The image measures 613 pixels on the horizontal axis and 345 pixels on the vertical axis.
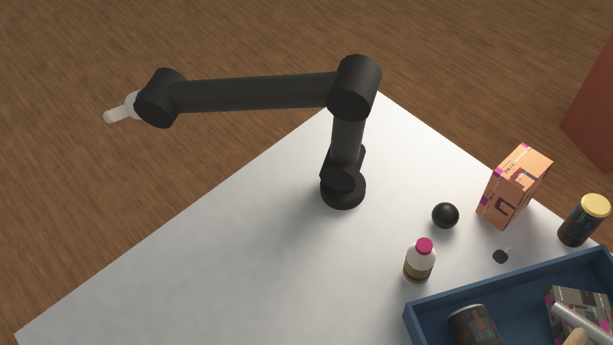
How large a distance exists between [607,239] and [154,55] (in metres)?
2.25

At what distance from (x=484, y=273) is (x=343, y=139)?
1.318 ft

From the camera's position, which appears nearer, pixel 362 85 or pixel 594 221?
pixel 362 85

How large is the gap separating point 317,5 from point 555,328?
2.25 meters

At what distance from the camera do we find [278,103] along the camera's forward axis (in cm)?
84.0

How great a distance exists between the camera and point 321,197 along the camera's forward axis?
1.10 metres

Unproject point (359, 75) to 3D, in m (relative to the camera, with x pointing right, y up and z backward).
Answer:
(0.087, 0.158, -0.790)

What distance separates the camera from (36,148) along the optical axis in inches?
88.26

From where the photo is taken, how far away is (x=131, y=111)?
99.2 cm

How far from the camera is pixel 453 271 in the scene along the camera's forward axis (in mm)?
984

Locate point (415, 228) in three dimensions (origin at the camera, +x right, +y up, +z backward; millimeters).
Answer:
(236, -122, -1044)

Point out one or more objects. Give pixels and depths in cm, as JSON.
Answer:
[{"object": "can", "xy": [583, 220], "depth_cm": 91.4}, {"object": "bottle", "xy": [419, 262], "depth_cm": 89.0}, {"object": "box", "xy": [512, 185], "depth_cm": 91.2}, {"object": "key", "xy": [501, 255], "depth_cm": 99.4}]

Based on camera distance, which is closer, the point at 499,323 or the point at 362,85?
the point at 362,85

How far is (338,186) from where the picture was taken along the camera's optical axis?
3.333 feet

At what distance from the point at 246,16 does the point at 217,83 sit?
1.97 metres

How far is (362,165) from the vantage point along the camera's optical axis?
1.15m

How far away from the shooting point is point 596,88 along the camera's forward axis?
1.84 metres

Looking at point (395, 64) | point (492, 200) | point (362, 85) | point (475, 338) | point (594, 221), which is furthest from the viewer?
point (395, 64)
